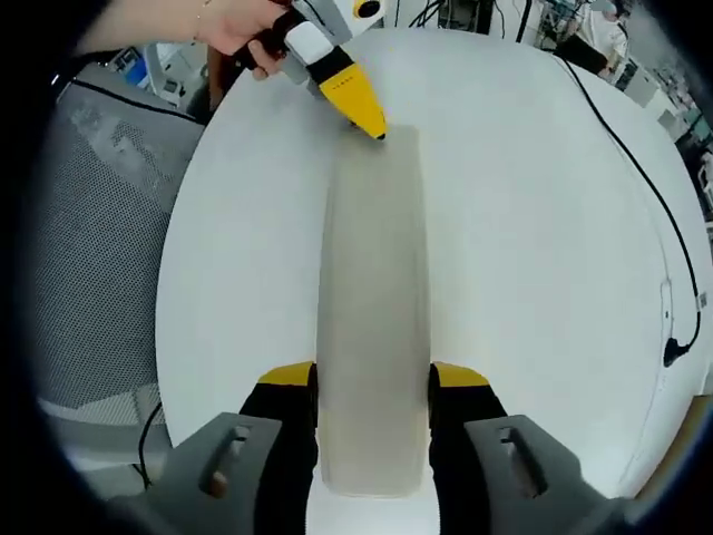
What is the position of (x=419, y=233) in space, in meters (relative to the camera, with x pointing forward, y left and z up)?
(0.118, -0.026, 0.014)

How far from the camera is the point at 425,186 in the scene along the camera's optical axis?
161mm

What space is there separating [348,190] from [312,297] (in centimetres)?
7.2

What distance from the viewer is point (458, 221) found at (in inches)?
5.97

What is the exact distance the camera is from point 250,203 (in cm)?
17.9

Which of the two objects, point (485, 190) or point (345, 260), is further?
point (485, 190)

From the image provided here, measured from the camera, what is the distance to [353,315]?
10.8cm

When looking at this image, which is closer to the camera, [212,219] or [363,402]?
[363,402]

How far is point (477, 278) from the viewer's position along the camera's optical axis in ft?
0.461

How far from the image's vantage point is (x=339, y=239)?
12.0cm

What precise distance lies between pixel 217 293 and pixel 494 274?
20.7 centimetres

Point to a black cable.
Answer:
(638, 166)

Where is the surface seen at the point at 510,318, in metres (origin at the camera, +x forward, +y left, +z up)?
(0.131, -0.093, -0.037)

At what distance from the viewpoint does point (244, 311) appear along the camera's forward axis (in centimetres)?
15.5

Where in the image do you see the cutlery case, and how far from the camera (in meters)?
[373,301], 0.109 meters

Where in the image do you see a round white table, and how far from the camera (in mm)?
(535, 223), 143 mm

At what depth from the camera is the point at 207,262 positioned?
172 mm

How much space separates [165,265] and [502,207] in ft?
1.043

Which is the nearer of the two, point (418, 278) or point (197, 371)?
point (418, 278)
